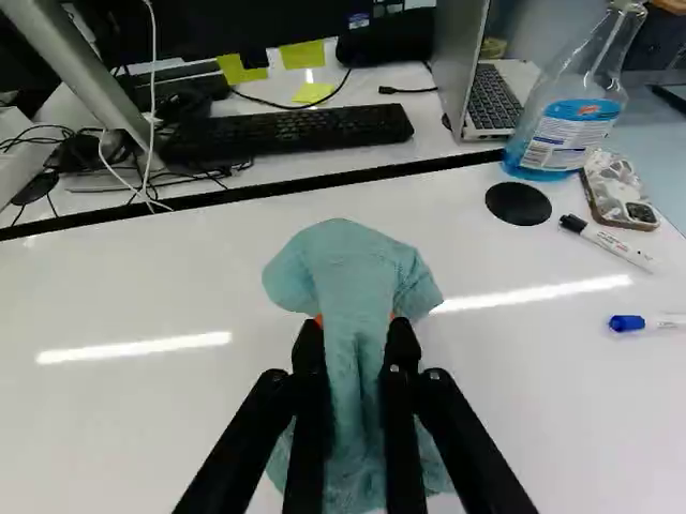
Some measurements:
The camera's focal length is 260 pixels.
i need the depth for the spot at pixel (x=338, y=157)
(in centimetres)
Relative to the camera, the spot at pixel (x=338, y=157) sits at a depth of 44.4 cm.
I'd like to know the distance between the green towel at (x=348, y=262) and the spot at pixel (x=485, y=148). (in centimetres)
A string stretched from the green towel at (x=348, y=262) to the spot at pixel (x=485, y=148) would measure 41.4 cm.
what's the gap in depth from the green towel at (x=348, y=262) to the spot at pixel (x=70, y=235)
(in centimetres)
Taking the green towel at (x=348, y=262) as the reference, the spot at pixel (x=70, y=235) is farther away by 23.4 cm.
the depth at the spot at pixel (x=367, y=424) (centimetres)?
The z-distance from the camera to the spot at pixel (x=367, y=424) is 11.8 cm.
Next: the spot at pixel (x=510, y=167) or the spot at pixel (x=388, y=77), which is closer to the camera?
Of the spot at pixel (x=510, y=167) and the spot at pixel (x=388, y=77), nearest the camera position is the spot at pixel (x=510, y=167).
